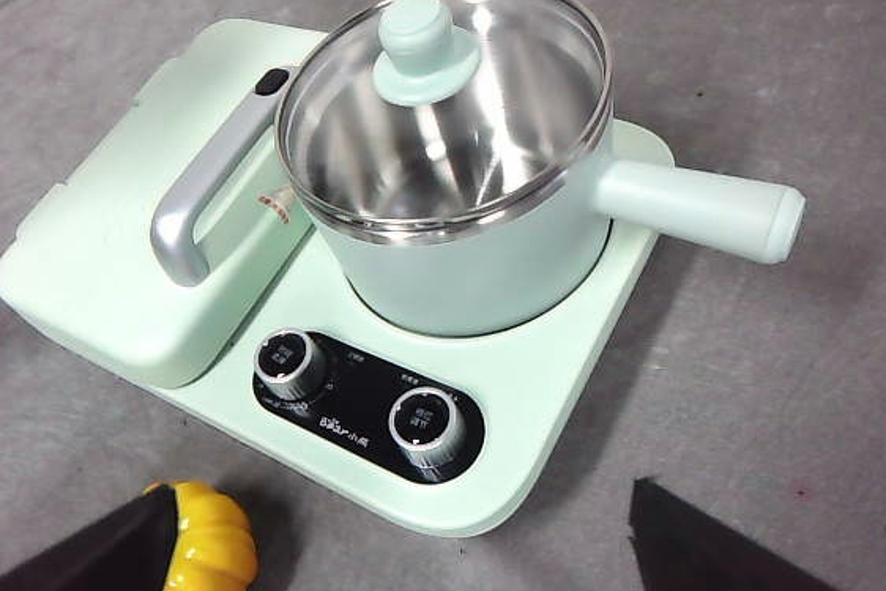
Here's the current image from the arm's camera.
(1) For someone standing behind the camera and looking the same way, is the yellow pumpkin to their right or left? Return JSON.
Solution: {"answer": "left"}
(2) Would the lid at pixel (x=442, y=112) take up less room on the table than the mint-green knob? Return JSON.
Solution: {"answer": "no"}
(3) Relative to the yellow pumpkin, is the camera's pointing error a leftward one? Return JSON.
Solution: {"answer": "no"}
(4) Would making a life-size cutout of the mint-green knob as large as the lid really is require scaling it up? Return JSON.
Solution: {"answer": "yes"}
